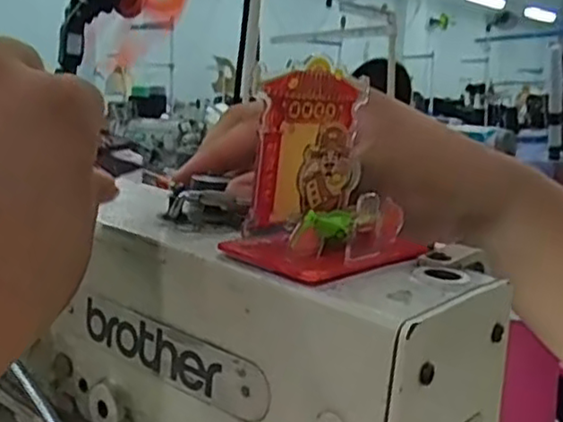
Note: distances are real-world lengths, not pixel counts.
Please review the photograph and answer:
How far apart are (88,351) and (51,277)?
4.82 inches

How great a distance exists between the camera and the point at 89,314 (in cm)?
29.7

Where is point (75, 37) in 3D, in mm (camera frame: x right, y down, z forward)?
(-518, -438, 1701)

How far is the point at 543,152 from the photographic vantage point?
7.461 feet

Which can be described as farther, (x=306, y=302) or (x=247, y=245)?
(x=247, y=245)

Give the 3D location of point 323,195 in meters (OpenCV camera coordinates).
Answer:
(0.016, -0.006, 0.261)

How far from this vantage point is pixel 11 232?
18.2cm

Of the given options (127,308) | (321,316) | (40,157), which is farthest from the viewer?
(127,308)

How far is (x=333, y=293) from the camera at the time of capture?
0.22 meters

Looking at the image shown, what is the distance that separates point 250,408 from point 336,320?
52mm

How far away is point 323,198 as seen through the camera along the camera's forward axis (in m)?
0.26

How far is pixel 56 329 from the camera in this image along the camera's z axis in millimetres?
313

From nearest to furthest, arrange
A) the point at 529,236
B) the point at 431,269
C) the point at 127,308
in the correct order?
the point at 431,269
the point at 127,308
the point at 529,236

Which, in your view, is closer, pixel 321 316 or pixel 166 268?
pixel 321 316

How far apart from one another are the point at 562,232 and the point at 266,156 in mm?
176

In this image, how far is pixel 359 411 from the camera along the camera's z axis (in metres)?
0.21

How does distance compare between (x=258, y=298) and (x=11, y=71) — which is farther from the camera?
(x=258, y=298)

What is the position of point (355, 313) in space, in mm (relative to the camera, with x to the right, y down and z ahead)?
(23, 32, 213)

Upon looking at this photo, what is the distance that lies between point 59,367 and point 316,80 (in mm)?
176

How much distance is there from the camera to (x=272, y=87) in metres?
0.24

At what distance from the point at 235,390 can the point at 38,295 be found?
0.290ft

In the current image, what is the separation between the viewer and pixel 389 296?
0.22m
